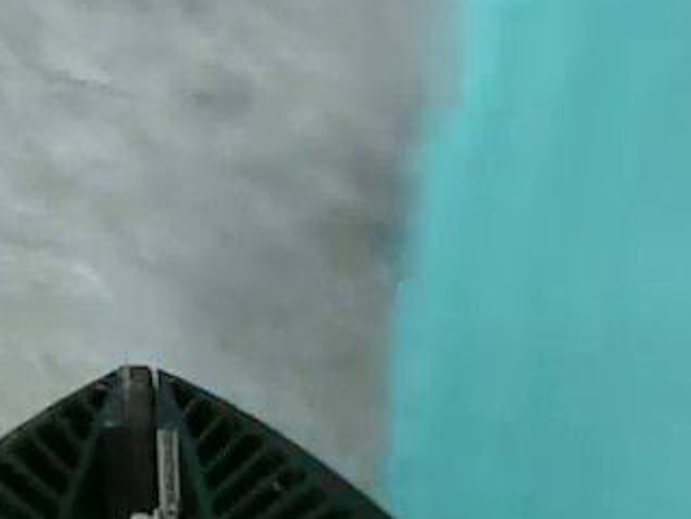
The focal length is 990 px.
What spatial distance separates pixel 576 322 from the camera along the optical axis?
0.14 metres

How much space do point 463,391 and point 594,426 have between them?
0.71 inches

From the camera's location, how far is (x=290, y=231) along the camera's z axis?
0.14 meters

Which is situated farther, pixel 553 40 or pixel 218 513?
pixel 553 40

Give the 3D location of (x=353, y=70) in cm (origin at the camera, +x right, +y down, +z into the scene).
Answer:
(0.1, -2.5, 13.1)

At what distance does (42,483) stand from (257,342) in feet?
0.14

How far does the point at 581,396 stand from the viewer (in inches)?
5.65

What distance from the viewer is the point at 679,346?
144 millimetres

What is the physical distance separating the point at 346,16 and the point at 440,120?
0.02 metres

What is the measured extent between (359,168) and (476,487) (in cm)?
4.8

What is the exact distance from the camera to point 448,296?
0.459ft

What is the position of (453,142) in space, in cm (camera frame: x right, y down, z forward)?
(1.4, -1.6, 13.5)

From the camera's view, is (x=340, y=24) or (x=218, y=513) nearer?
(x=218, y=513)

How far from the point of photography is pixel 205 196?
13.3 centimetres

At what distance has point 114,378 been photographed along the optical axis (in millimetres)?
119

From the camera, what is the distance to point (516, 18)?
133mm

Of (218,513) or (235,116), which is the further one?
(235,116)

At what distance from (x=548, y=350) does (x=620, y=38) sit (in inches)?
1.68

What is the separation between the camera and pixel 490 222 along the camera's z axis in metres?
0.14

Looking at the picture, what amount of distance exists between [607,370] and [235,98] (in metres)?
0.06

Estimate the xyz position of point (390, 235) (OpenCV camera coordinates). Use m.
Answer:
(0.006, -0.003, 0.137)
